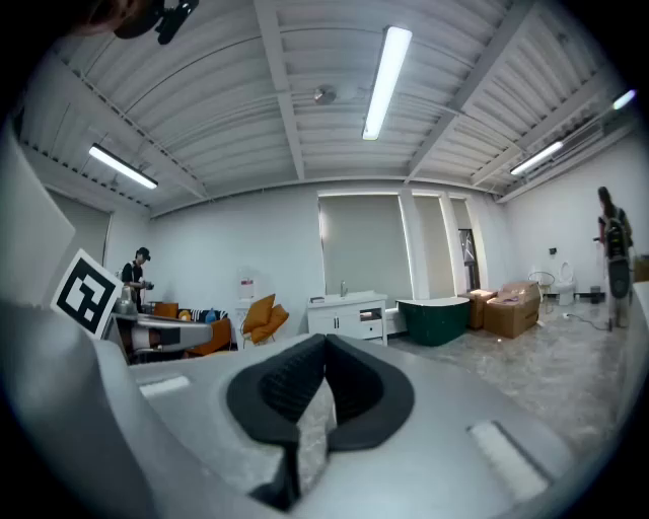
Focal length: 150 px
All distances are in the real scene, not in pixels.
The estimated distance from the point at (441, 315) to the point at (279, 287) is 2.26 m.
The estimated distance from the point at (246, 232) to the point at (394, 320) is 2.78 m.
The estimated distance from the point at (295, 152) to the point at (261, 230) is 1.31 m.
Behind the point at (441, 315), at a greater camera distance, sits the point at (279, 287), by 0.71 m.
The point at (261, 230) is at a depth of 2.38 m.
